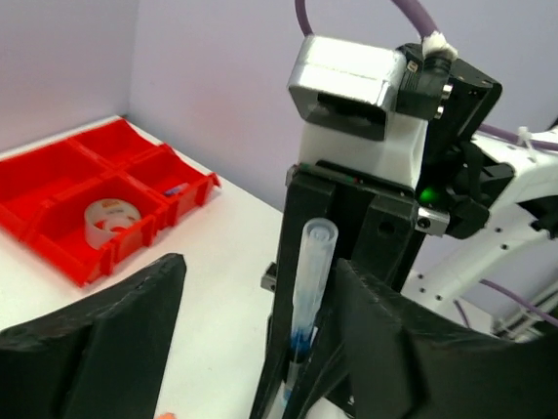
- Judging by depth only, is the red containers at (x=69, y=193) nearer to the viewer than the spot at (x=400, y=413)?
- No
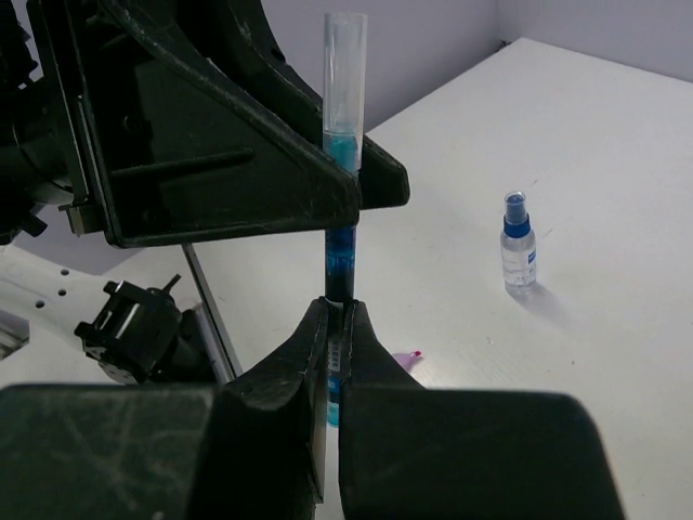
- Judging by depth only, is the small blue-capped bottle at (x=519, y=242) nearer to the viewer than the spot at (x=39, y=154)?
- No
